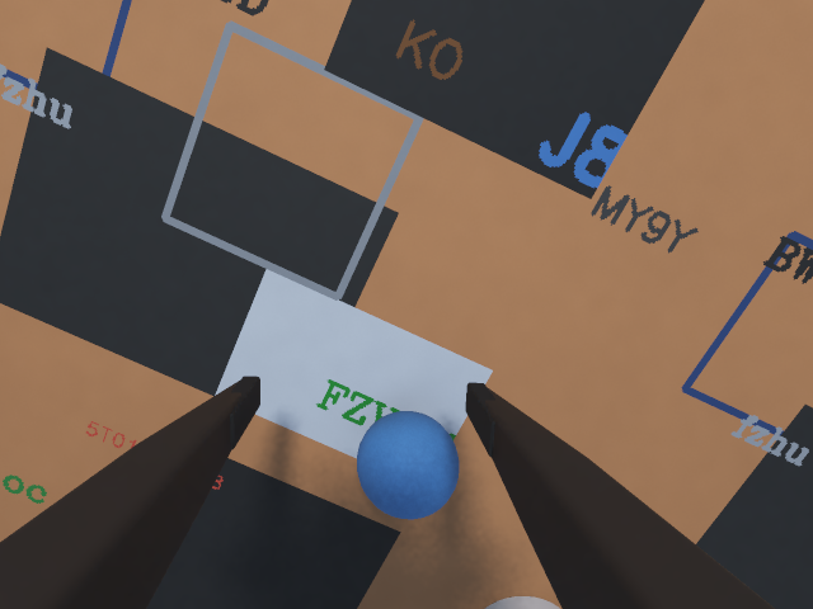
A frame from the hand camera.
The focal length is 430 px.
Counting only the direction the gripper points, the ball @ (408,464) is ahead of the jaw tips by 1.7 centimetres.
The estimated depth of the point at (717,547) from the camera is 19.4 centimetres.
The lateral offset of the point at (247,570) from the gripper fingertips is 5.7 centimetres left.
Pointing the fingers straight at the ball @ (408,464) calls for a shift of 1.6 centimetres right and 3.3 centimetres down.
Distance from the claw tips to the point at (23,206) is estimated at 15.9 centimetres.
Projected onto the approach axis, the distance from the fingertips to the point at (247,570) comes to 6.0 centimetres.
